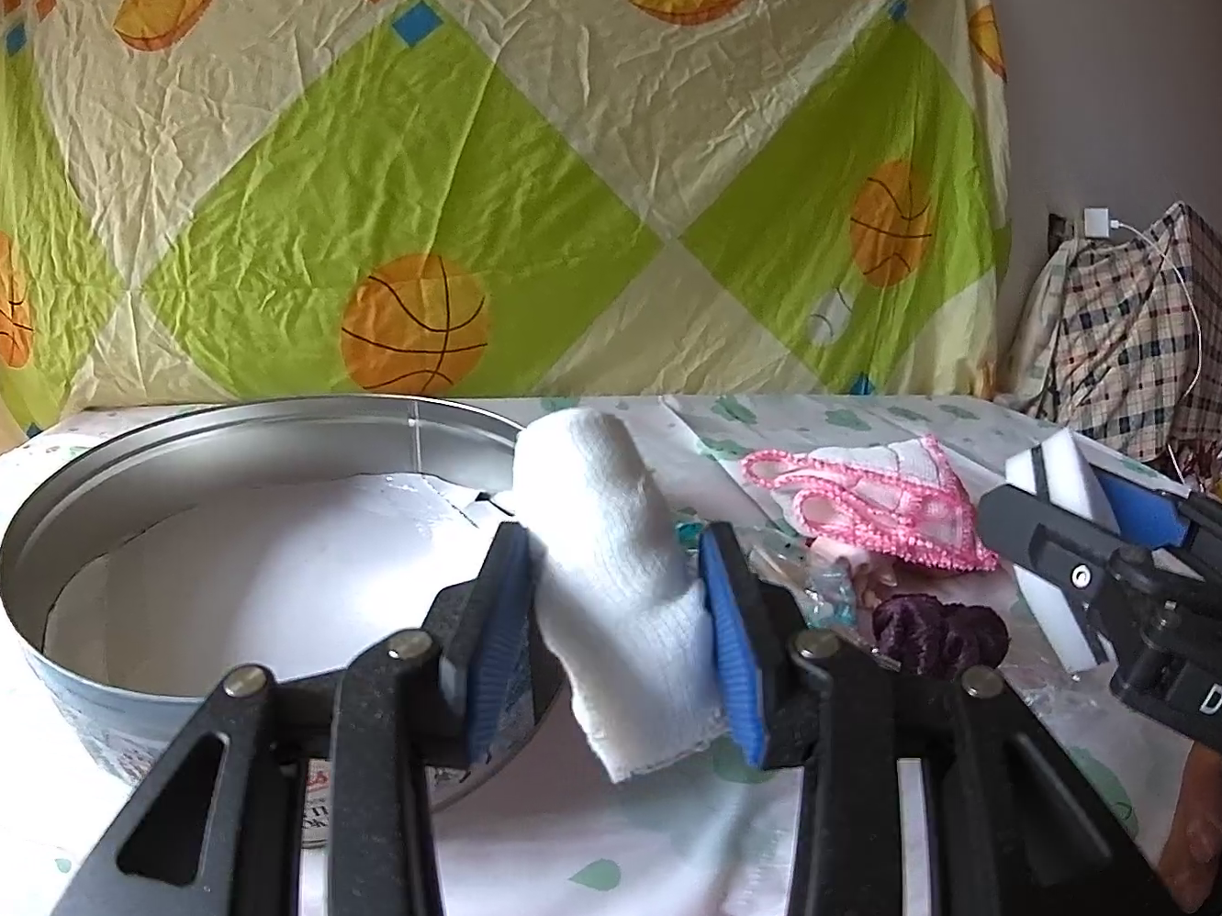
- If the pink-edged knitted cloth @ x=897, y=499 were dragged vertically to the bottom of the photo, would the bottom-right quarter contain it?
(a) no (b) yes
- b
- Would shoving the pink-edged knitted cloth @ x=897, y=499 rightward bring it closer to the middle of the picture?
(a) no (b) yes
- a
